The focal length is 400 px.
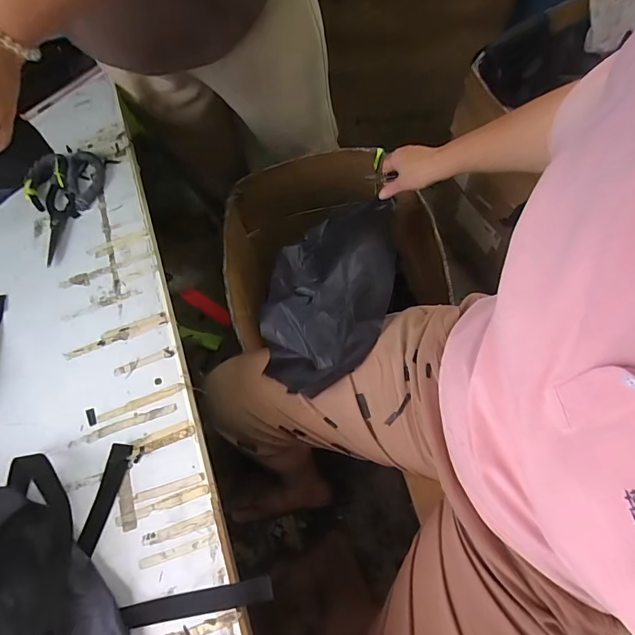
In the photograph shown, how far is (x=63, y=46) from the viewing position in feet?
1.989

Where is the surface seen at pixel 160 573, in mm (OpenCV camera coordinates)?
(-151, 247, 383)

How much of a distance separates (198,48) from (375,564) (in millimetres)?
1132

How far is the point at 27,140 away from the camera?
62.2cm

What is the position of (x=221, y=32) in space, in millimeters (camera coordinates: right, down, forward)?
(-135, -400, 582)

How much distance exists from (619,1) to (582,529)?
1.136 m

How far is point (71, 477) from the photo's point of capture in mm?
425

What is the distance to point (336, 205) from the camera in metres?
1.047

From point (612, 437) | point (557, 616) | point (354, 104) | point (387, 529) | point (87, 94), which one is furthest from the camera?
point (354, 104)

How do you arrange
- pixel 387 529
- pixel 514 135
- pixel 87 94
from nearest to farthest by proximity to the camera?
pixel 514 135, pixel 87 94, pixel 387 529

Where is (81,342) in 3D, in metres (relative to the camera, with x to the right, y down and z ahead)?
(-0.284, 0.031, 0.489)

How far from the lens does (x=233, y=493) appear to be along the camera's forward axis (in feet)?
2.907

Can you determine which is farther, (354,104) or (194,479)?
(354,104)

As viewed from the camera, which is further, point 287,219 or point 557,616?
point 287,219

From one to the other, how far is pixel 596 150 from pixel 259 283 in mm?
951

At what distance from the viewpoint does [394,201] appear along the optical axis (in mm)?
708

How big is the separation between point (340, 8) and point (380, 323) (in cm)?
101.4

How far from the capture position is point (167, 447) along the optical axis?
42.9 cm

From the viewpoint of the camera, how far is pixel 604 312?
0.238 meters

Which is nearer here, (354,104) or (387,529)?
(387,529)

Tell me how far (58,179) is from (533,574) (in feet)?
2.503

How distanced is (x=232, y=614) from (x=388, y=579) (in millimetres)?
767

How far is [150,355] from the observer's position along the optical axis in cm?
47.6
